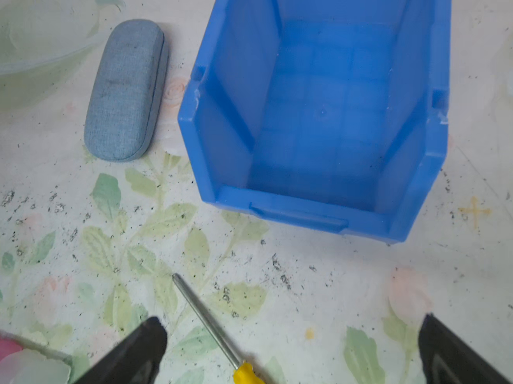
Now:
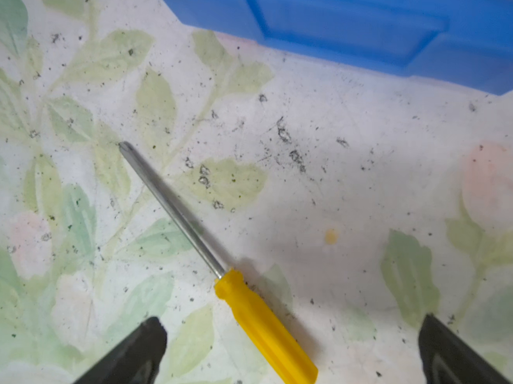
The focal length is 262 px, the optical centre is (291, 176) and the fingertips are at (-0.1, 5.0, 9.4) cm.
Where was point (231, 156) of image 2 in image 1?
[243, 280]
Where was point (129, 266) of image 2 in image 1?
[172, 364]
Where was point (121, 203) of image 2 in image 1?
[170, 316]
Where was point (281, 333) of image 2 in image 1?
out of view
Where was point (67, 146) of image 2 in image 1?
[137, 278]
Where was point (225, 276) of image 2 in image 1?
[240, 367]
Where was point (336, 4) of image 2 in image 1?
[296, 213]
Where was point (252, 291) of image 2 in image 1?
[258, 378]
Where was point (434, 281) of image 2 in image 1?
[380, 363]
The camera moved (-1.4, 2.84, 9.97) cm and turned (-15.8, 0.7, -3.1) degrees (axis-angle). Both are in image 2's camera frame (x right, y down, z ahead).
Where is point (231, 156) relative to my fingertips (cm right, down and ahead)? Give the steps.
In image 1: (243, 280)
Lens distortion: small, but non-square pixels can throw off triangulation
Depth by eye ~ 14.9 cm
Right of the camera = (x - centre x) * depth / focal length = (231 - 291) * 14.9 / 262 = -3.4 cm
Down from the camera = (y - centre y) * depth / focal length = (156 - 176) * 14.9 / 262 = -1.1 cm
Offset = (right, down, depth) - fingertips = (-3.4, -1.1, 14.9) - (-0.1, 5.0, 9.4) = (-3.3, -6.1, 5.5) cm
Is that point where the fingertips would close? no
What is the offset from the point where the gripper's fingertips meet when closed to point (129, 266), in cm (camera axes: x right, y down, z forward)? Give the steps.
In image 1: (172, 364)
Lens distortion: small
With the camera's turn undone = (172, 364) rotated by (15.8, -0.7, 3.1) degrees = (177, 266)
Shift in x = 177 - 129 = 48 px
Pixels from centre = 177 - 291 = -114 px
Depth = (focal length * move right - pixels from centre * move ahead) / shift = (262 * (-1.4) - (-114) * 9.97) / 48 = (-366.8 - (-1136.58)) / 48 = 769.78 / 48 = 16.0 cm
Right of the camera ~ -9.9 cm
Down from the camera ~ 5.2 cm
Offset = (right, down, depth) - fingertips = (-9.9, 5.2, 16.0) - (-0.1, 5.0, 9.4) = (-9.8, 0.2, 6.6) cm
Is that point where the fingertips would close? no
